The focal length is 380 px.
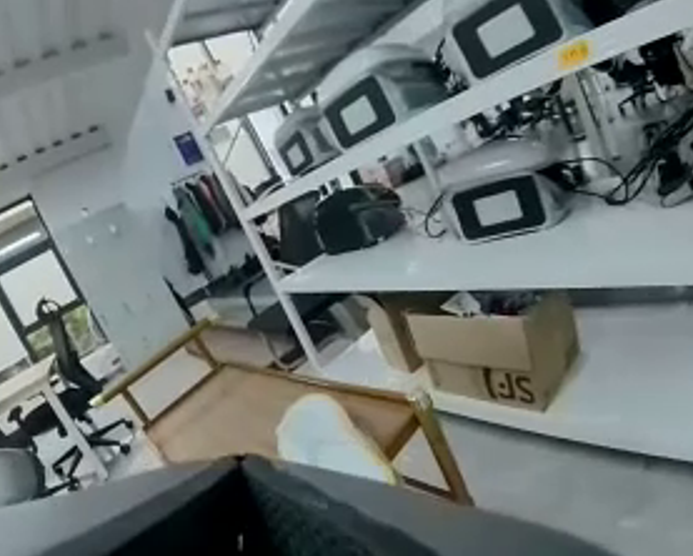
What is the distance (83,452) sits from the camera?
1.695 meters

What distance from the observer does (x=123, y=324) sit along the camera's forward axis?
3.597 meters

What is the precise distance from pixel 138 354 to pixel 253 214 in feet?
9.998

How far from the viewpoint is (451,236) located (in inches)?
50.61

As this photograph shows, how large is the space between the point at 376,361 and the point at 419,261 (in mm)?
613

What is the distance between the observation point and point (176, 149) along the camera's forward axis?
14.601 ft

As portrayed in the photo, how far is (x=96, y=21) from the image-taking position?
6.831 ft

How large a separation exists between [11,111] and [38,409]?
8.670 ft

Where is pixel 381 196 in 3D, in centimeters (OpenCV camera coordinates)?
(15.5, -34.5, 163.2)

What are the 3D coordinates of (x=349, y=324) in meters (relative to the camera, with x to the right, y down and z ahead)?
(0.021, 0.307, 2.531)

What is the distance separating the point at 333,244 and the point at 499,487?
3.728ft

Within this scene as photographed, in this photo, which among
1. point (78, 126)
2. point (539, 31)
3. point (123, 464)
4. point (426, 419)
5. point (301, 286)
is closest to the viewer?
point (426, 419)

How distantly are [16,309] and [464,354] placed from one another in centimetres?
468.2

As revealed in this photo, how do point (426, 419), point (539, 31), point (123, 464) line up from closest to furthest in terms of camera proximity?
point (426, 419), point (539, 31), point (123, 464)

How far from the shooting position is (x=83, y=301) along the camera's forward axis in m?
3.766

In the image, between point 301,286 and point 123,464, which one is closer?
point 301,286

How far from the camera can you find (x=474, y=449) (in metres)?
1.230

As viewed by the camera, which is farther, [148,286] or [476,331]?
[148,286]

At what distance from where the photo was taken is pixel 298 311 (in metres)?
1.925

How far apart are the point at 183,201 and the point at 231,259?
941 millimetres

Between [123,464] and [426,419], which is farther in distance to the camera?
[123,464]

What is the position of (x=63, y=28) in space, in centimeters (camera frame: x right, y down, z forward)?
(-191.8, -185.1, 191.6)

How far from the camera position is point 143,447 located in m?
2.019
